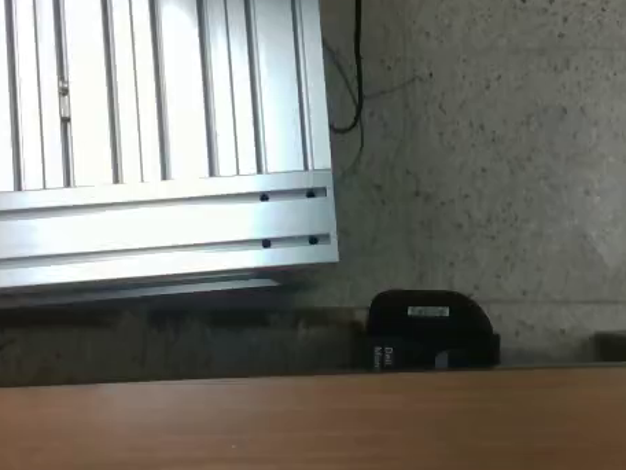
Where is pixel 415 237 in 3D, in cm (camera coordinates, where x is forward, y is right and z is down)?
(131.1, 16.1, 0.3)

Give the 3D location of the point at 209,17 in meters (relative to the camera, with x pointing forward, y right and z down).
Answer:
(0.543, -0.067, -0.141)

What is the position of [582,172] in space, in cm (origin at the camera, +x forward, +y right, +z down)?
(132.0, 42.7, -9.9)

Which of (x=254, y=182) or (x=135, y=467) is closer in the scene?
(x=254, y=182)

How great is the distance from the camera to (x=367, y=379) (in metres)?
0.580

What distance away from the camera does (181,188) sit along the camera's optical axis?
51.8 centimetres

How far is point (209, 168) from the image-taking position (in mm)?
529

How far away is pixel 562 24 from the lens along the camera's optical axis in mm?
1333

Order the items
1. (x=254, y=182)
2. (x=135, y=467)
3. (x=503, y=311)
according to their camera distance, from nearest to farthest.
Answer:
1. (x=254, y=182)
2. (x=135, y=467)
3. (x=503, y=311)

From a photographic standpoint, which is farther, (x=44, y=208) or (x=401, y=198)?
(x=401, y=198)

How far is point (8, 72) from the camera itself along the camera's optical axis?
535 millimetres

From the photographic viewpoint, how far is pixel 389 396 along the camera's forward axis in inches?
22.80

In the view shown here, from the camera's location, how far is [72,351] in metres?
1.314

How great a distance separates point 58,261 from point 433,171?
2.859 ft

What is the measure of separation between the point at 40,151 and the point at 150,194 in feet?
0.247

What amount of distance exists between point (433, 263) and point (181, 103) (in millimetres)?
830

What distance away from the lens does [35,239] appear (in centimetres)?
52.1

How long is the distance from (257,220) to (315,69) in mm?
107

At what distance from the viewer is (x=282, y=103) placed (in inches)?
21.11

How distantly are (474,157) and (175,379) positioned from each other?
84.6 centimetres

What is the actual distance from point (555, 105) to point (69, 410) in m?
0.982

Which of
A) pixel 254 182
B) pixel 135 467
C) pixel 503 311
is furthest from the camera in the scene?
pixel 503 311
